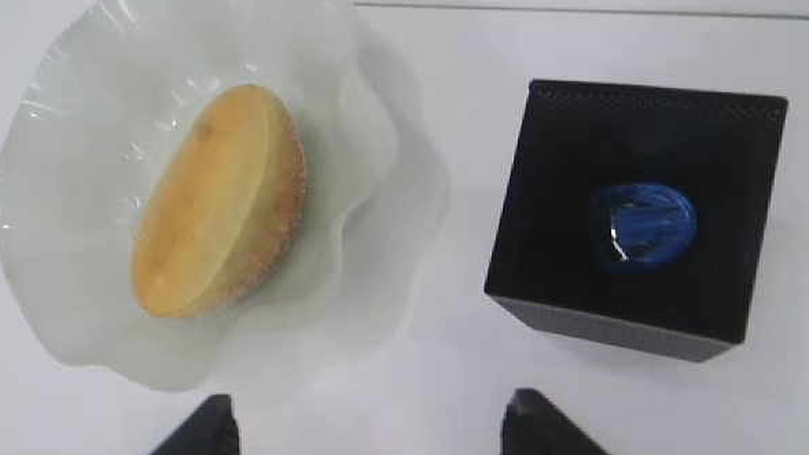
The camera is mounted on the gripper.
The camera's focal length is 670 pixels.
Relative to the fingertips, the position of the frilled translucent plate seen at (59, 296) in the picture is higher.
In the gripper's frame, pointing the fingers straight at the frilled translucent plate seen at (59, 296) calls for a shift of 15.0 cm left and 8.0 cm down.
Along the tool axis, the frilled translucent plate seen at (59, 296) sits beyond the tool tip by 20.9 cm.
